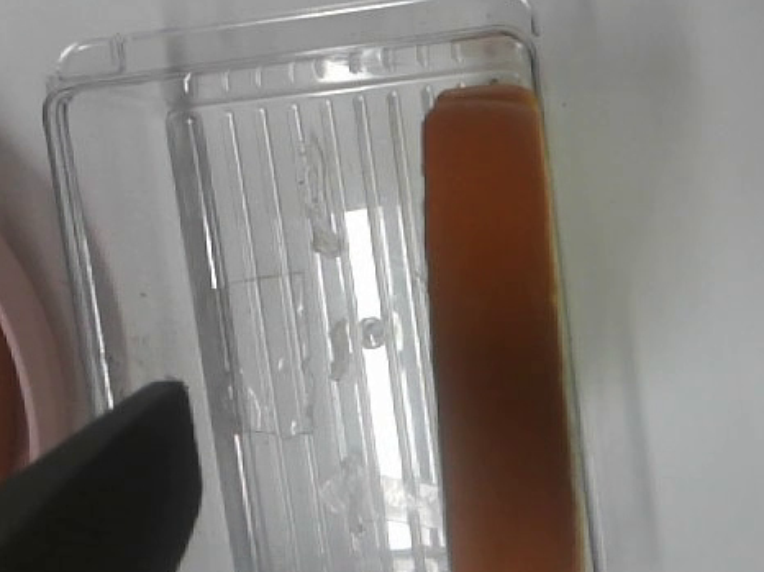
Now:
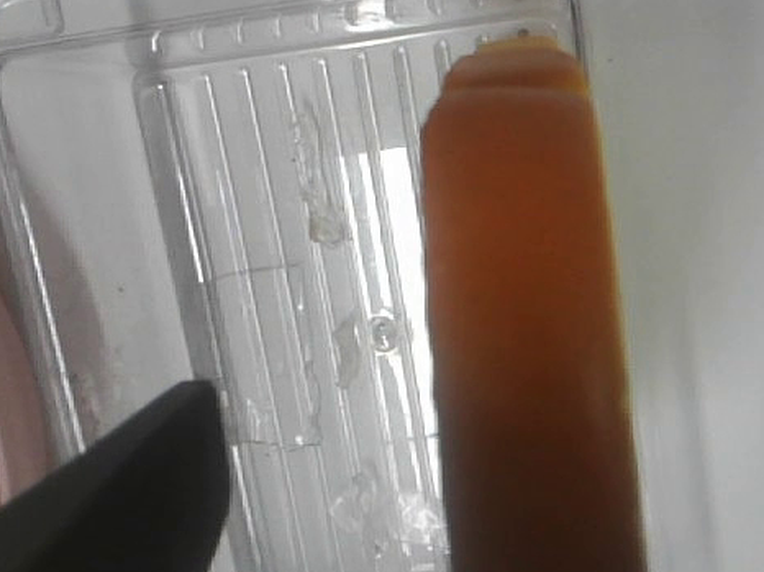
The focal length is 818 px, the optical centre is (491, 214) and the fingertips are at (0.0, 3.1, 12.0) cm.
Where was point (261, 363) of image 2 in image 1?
[264, 359]
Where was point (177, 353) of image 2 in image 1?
[191, 348]
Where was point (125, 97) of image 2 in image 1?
[159, 129]
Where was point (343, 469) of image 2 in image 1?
[332, 455]
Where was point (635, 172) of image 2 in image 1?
[585, 197]
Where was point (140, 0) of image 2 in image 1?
[179, 47]
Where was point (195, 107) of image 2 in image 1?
[218, 138]
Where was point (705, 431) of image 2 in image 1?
[646, 421]
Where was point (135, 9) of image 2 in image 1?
[174, 54]
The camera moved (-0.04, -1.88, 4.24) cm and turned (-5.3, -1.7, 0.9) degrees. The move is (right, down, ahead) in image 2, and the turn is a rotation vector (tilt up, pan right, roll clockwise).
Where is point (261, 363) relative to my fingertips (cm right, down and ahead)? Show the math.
Same point in image 1: (264, 359)
Lens distortion: small
Without the rotation = (264, 359) rotated by (5.3, 1.7, -0.9) degrees = (294, 284)
Shift in y = 284 - 363 = -79 px
Pixels from centre = 284 - 214 = 70 px
Depth = (focal length * move down - pixels from centre * move ahead) / shift = (818 * (-1.88) - 70 * 4.24) / (-79) = (-1537.84 - 296.8) / (-79) = -1834.64 / (-79) = 23.2 cm
Right of the camera = (x - centre x) * depth / focal length = (261 - 491) * 23.2 / 818 = -6.5 cm
Down from the camera = (y - centre y) * depth / focal length = (363 - 214) * 23.2 / 818 = 4.2 cm
From the fingertips = (right, down, depth) - fingertips = (-6.5, 4.2, 23.2) - (0.0, 3.1, 12.0) = (-6.5, 1.1, 11.2) cm
Between the fingers? no
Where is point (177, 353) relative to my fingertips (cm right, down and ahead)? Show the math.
Same point in image 1: (191, 348)
Lens distortion: small
Without the rotation = (191, 348) rotated by (5.3, 1.7, -0.9) degrees = (223, 275)
Shift in y = 275 - 353 = -78 px
Pixels from centre = 275 - 214 = 61 px
Depth = (focal length * move down - pixels from centre * move ahead) / shift = (818 * (-1.88) - 61 * 4.24) / (-78) = (-1537.84 - 258.64) / (-78) = -1796.48 / (-78) = 23.0 cm
Right of the camera = (x - centre x) * depth / focal length = (177 - 491) * 23.0 / 818 = -8.8 cm
Down from the camera = (y - centre y) * depth / focal length = (353 - 214) * 23.0 / 818 = 3.9 cm
From the fingertips = (right, down, depth) - fingertips = (-8.8, 3.9, 23.0) - (0.0, 3.1, 12.0) = (-8.8, 0.8, 11.0) cm
Between the fingers? no
